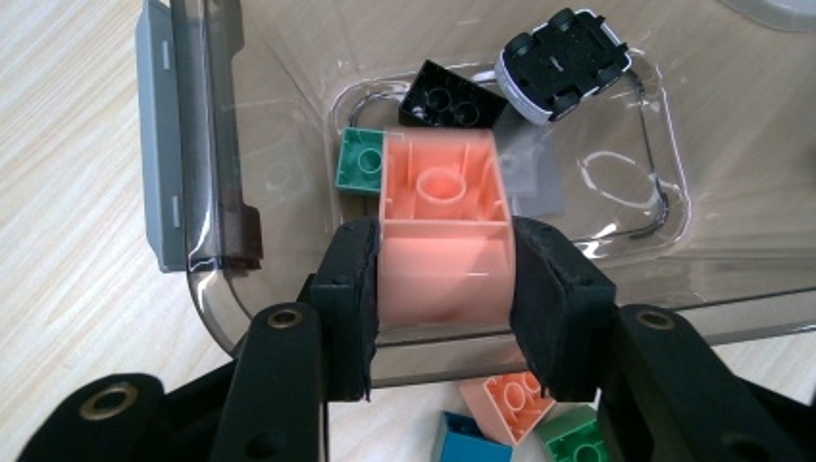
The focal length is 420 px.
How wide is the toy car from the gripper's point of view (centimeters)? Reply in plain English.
The estimated width of the toy car is 4.1 cm.
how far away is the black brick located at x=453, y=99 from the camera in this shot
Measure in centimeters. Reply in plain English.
From where the picture was taken, the black brick located at x=453, y=99 is about 21.7 cm away.
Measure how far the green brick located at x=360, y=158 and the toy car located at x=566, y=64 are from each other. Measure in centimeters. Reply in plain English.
The green brick located at x=360, y=158 and the toy car are 11.0 cm apart.
